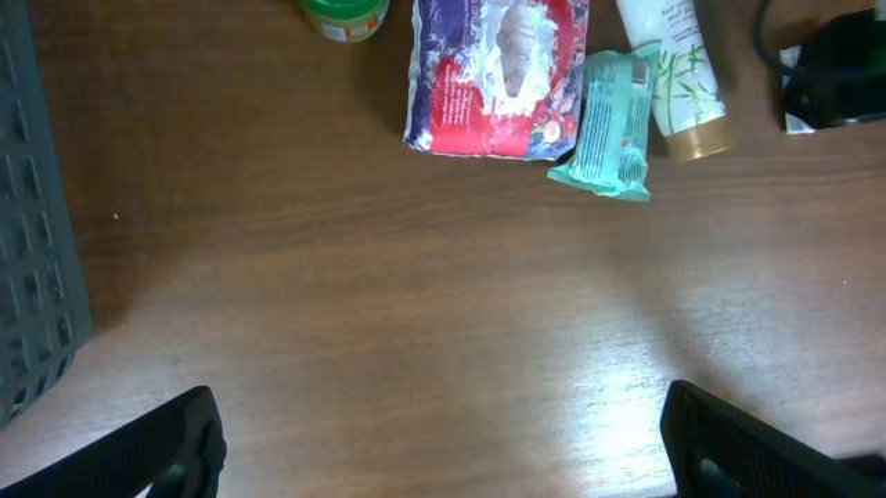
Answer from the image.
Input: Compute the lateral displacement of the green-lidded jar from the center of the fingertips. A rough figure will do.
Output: Left: 6 cm.
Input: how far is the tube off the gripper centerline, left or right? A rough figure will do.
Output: Right: 20 cm.
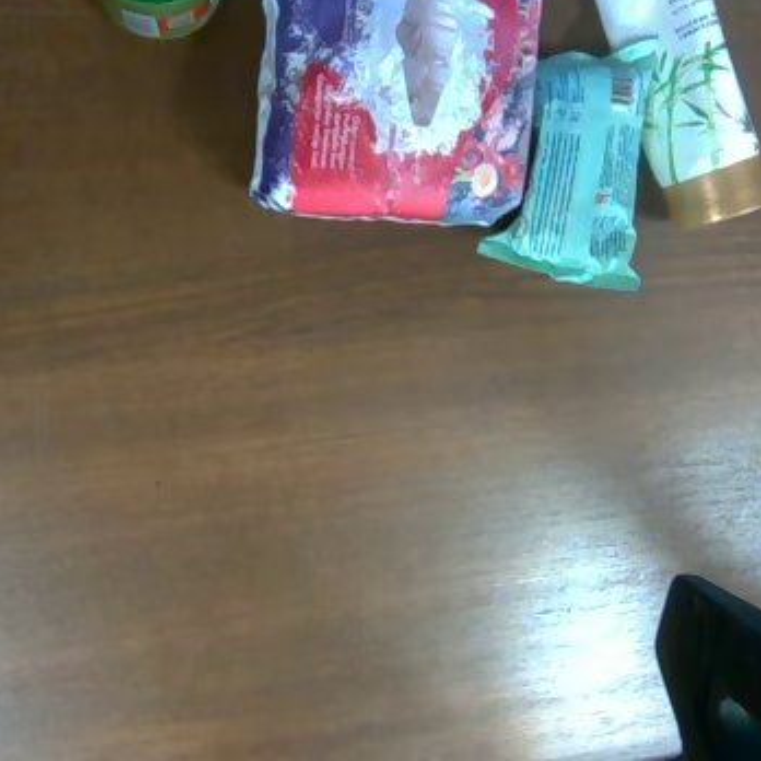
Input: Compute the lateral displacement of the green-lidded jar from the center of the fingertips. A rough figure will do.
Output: Left: 6 cm.
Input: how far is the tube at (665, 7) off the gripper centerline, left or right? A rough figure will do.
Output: Right: 17 cm.
